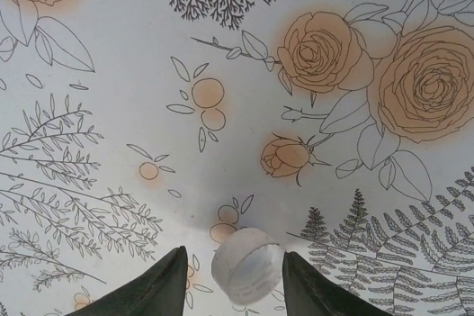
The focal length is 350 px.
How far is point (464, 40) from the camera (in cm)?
11.7
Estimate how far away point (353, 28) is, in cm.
12.0
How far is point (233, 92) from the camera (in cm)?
13.4
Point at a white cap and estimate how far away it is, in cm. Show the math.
Location: (247, 261)
Edges: (223, 290), (273, 240)
Size in the image = sqrt((273 - 223)^2 + (290 - 240)^2) = 71 px
Physical size: about 2.8 cm
Depth = focal length * physical size / size in the image = 350 * 2.8 / 71 = 13.8 cm
